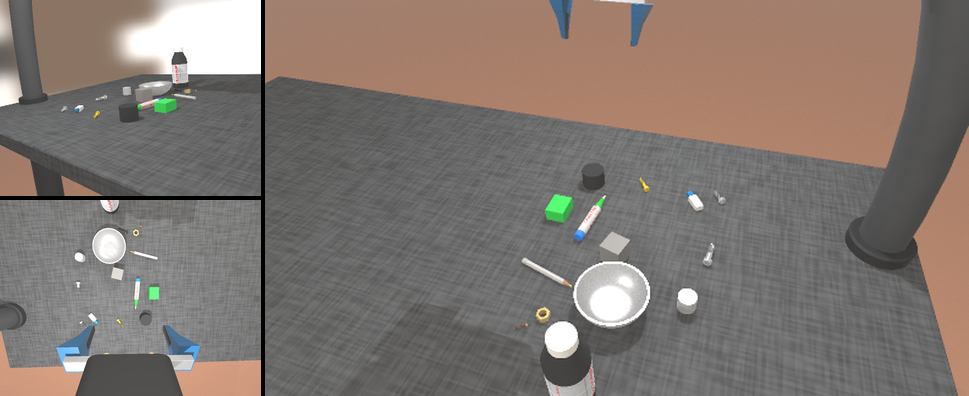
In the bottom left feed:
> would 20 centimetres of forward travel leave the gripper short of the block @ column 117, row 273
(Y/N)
Y
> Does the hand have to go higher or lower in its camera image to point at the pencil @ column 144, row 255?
Up
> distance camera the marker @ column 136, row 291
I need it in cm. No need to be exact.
41 centimetres
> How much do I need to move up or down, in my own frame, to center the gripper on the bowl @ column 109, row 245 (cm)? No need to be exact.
Up by 7 centimetres
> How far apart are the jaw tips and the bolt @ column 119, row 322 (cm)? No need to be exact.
30 centimetres
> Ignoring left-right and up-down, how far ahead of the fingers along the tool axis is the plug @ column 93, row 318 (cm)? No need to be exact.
25 centimetres
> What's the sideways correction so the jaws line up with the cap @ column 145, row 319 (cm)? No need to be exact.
Right by 5 centimetres
